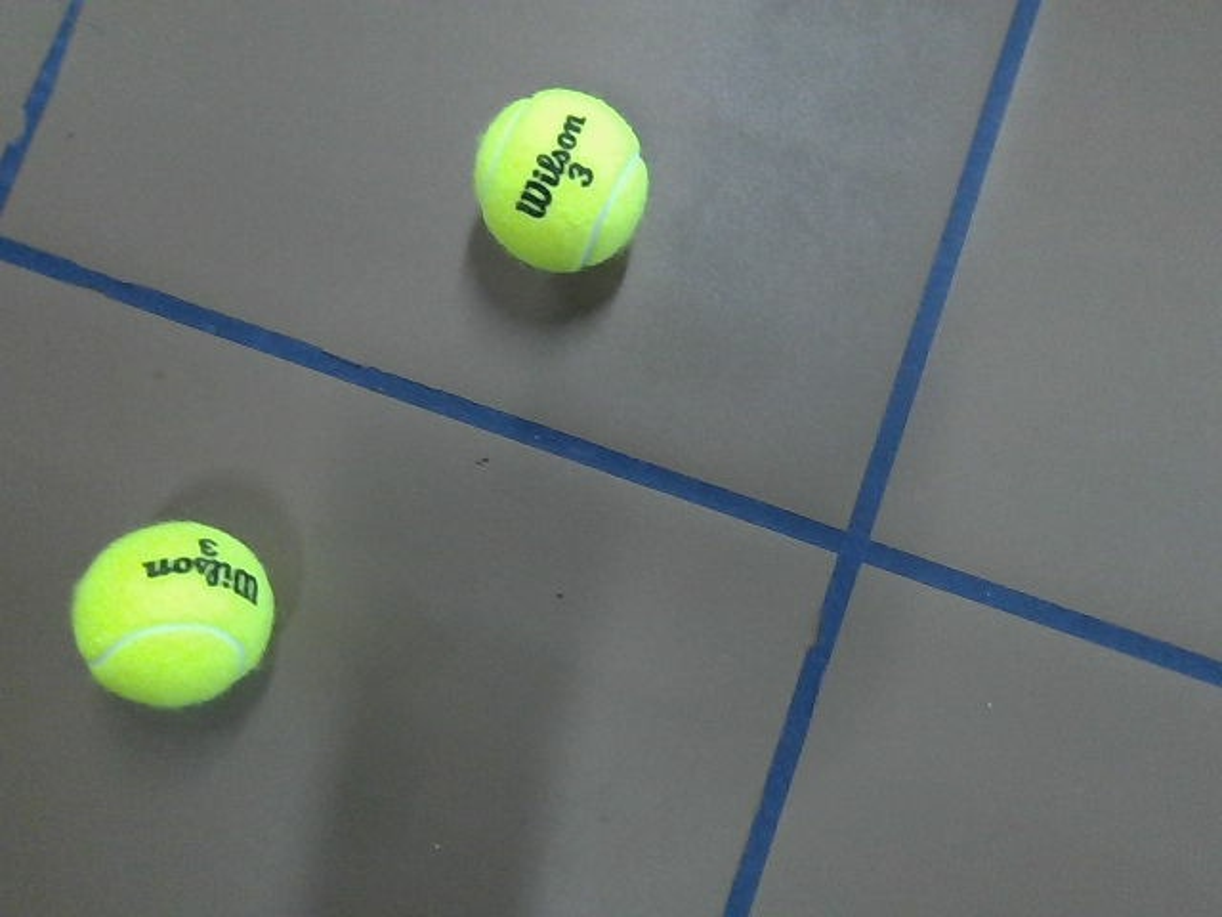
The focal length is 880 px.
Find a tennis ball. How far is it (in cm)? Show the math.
Location: (562, 176)
Edges: (533, 96), (589, 265)
Span in pixels = √((589 - 533)² + (265 - 96)²) = 178 px
Actual span ≈ 6.5 cm
Depth = focal length × actual span / span in pixels = 880 × 6.5 / 178 = 32.1 cm
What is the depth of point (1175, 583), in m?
0.369
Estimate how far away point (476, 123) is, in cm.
39.1
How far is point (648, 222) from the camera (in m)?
0.385
